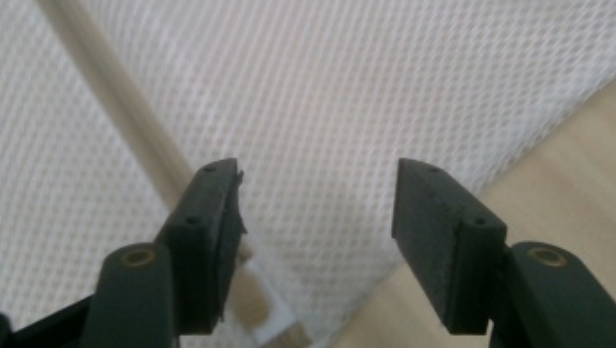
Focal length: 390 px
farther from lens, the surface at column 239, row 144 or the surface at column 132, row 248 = The surface at column 239, row 144
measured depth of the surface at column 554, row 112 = 16.6 cm
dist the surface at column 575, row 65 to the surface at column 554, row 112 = 2.3 cm
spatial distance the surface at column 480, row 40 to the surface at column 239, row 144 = 11.3 cm
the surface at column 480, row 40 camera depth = 17.2 cm
